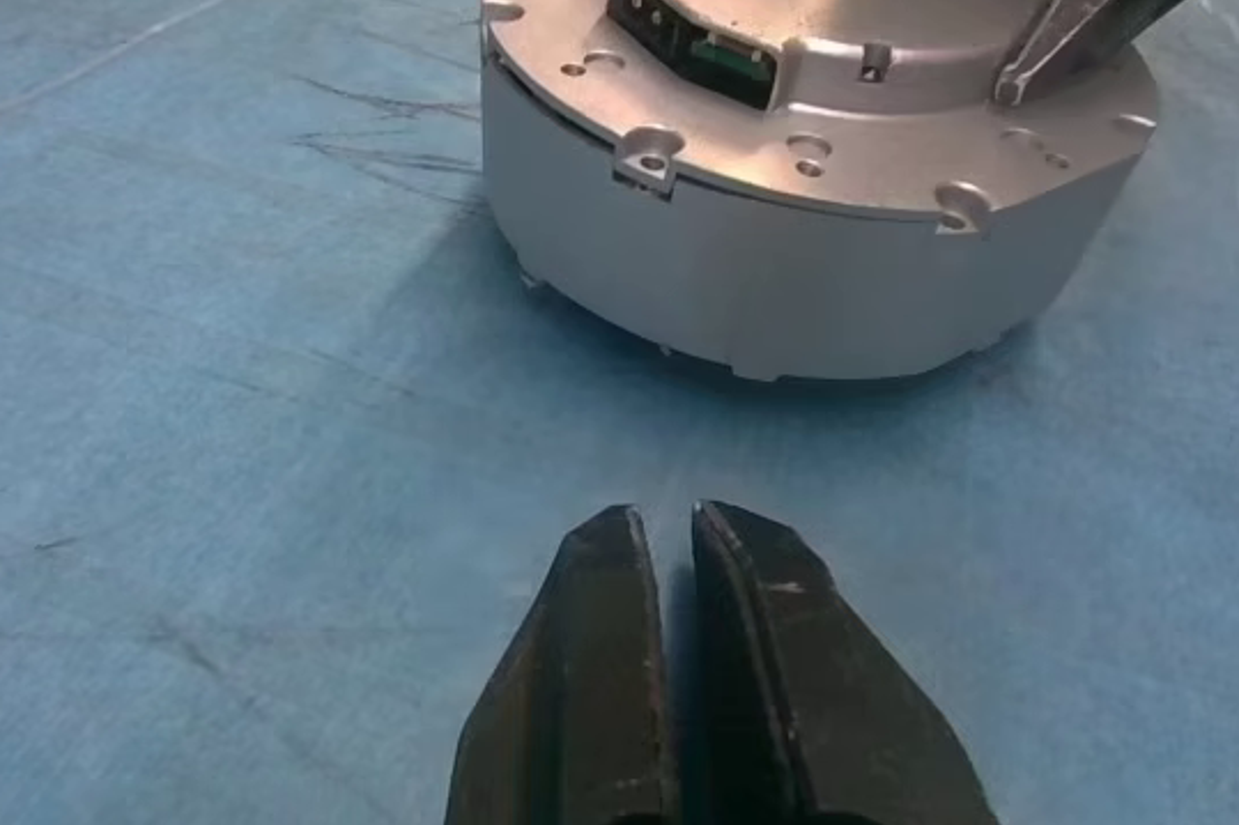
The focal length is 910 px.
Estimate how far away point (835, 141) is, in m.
0.105
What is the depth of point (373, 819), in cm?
8.7
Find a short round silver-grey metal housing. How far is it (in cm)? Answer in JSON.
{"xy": [807, 194], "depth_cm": 9.8}
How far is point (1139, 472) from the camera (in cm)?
12.3
